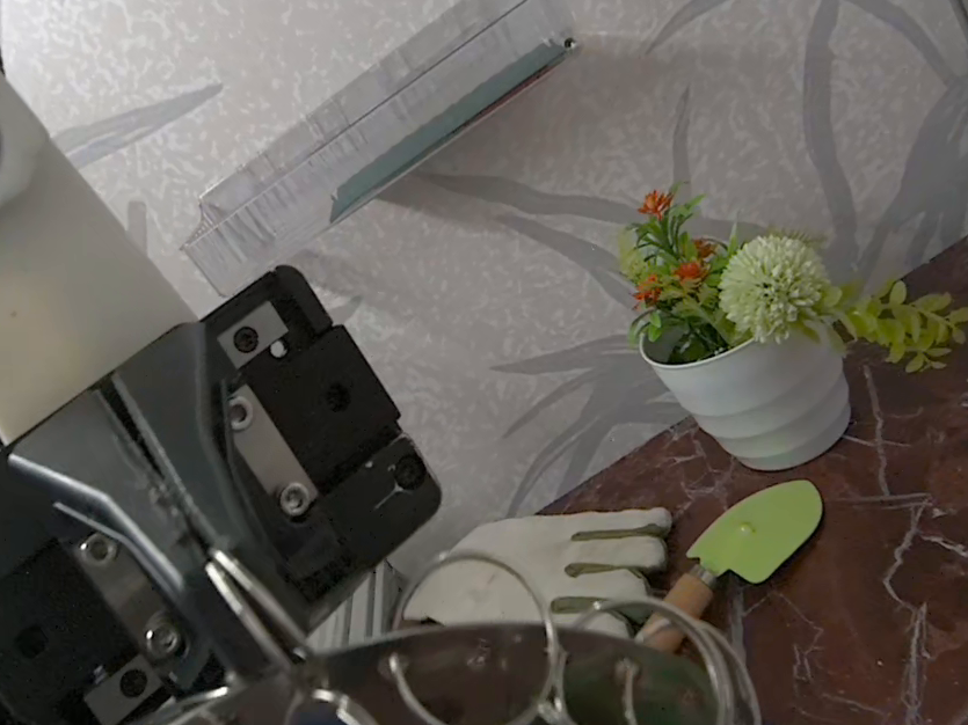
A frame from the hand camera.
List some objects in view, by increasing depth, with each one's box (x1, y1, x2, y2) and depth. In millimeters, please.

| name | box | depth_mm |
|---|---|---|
| green garden trowel | [638, 479, 823, 651] | 543 |
| white flower pot | [647, 340, 851, 470] | 551 |
| white glove | [407, 507, 670, 635] | 631 |

